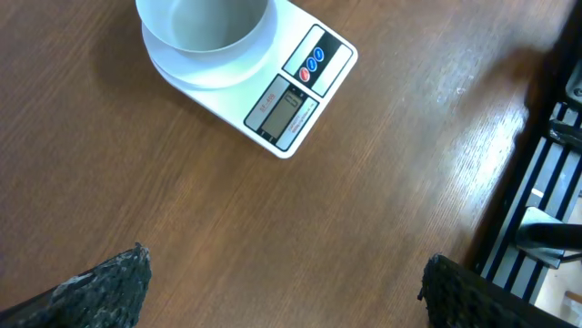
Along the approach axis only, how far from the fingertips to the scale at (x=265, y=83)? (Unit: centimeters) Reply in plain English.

Measured along the approach axis, the fingertips are short of the scale at (x=265, y=83) by 25.2 centimeters.

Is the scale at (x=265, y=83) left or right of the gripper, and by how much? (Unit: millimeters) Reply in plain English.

Laterally, the scale at (x=265, y=83) lies away from the gripper tips by 27 millimeters left.

